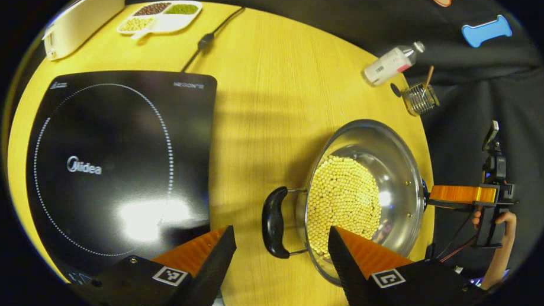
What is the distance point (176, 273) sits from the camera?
0.214 ft

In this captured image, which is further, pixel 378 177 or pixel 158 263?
pixel 378 177

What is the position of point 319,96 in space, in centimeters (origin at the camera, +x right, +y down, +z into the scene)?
(8.7, -11.8, 32.6)

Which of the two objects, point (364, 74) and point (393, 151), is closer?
point (393, 151)

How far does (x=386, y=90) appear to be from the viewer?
433mm

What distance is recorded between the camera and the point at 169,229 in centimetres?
14.2

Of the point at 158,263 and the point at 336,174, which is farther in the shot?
the point at 336,174

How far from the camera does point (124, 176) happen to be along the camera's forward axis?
0.453 feet

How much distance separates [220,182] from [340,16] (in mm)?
532

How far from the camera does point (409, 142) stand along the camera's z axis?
411 mm

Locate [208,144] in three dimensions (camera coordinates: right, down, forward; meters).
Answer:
(-0.065, -0.009, 0.183)

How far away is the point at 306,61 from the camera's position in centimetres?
34.9

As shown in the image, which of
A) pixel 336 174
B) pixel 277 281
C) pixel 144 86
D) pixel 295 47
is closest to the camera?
pixel 144 86

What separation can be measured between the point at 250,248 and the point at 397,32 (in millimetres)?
698

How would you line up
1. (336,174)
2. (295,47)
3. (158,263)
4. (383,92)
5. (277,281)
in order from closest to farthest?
(158,263)
(277,281)
(336,174)
(295,47)
(383,92)

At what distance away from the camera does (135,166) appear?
14.6 centimetres

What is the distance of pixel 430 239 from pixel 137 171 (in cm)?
73.3

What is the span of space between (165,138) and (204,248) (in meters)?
0.122

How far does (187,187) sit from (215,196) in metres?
0.056

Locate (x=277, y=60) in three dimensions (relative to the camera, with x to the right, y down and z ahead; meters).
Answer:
(0.009, -0.199, 0.320)

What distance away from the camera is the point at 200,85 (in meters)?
0.194

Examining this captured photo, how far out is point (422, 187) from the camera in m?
0.275

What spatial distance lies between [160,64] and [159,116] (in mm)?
150
